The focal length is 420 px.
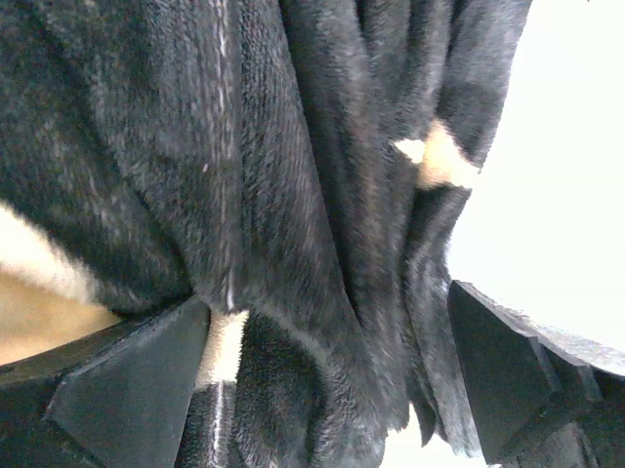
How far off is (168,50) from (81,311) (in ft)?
0.234

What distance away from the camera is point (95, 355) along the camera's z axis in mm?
83

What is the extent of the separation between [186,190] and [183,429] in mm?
69

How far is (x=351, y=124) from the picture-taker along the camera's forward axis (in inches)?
5.47

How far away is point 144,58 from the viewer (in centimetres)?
10.5

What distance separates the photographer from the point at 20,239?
0.105 m

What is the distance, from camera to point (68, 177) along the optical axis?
0.105 metres

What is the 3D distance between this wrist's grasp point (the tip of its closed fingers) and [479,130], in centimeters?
8.6

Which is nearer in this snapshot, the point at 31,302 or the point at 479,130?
the point at 31,302

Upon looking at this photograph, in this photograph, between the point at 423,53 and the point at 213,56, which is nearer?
the point at 213,56

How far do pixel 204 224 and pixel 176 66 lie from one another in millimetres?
39

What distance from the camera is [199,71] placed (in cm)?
10.5

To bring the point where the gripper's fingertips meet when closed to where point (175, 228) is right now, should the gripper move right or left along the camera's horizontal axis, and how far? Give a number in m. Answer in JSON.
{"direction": "left", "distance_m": 0.042}

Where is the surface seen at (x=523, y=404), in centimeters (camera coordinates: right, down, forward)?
(4.6, 3.7, 8.7)

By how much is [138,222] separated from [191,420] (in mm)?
59

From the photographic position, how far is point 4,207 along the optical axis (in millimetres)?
104

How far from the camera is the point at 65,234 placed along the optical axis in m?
0.104

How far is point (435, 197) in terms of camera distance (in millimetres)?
168

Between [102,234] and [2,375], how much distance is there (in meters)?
0.043

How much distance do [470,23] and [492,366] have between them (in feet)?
0.415

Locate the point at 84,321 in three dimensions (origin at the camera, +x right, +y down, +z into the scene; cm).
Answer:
(-6.1, 2.3, 11.5)

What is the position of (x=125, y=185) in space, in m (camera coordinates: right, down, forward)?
(-0.046, -0.012, 0.107)

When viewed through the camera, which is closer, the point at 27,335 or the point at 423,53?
the point at 27,335

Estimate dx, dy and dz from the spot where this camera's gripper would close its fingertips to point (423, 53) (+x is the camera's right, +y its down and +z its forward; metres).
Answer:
(0.034, -0.086, 0.002)
